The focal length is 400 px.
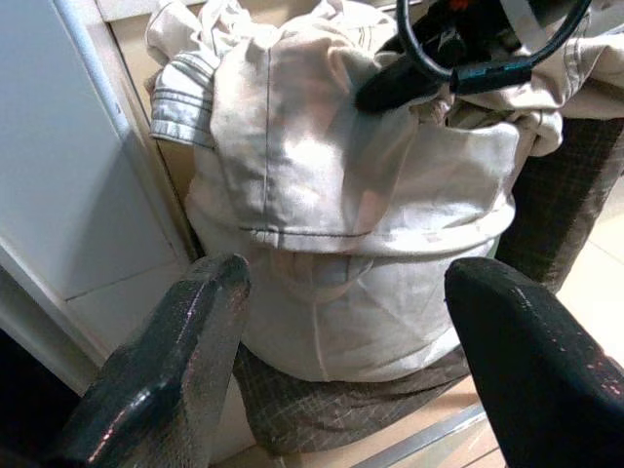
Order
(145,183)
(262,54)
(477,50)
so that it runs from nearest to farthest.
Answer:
(477,50)
(262,54)
(145,183)

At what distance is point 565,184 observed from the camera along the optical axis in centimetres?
42.9

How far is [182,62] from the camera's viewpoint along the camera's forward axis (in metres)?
0.266

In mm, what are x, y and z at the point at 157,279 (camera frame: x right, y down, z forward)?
(-160, 47, 401)

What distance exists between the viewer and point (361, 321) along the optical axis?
0.344m

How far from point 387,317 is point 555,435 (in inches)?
11.61

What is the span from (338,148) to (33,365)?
0.376m

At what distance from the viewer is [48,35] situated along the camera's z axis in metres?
0.247

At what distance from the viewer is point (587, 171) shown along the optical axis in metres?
0.409

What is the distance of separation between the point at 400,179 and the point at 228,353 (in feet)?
0.751

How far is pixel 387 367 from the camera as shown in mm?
410

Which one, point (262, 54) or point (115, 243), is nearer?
point (262, 54)

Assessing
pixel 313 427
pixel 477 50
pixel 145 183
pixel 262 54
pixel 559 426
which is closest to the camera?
pixel 559 426

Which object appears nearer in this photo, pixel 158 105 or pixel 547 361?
pixel 547 361

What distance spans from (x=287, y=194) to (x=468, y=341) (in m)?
0.179

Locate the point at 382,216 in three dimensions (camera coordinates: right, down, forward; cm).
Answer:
(4.9, -1.2, 29.0)

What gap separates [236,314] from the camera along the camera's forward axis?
0.302 ft

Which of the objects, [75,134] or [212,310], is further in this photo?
[75,134]

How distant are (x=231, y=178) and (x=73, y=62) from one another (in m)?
0.131

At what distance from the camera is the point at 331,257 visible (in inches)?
11.52

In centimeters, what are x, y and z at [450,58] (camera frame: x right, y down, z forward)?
(7.0, -9.0, 20.5)

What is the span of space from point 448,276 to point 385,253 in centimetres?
19.8

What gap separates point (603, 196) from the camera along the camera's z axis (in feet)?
1.400
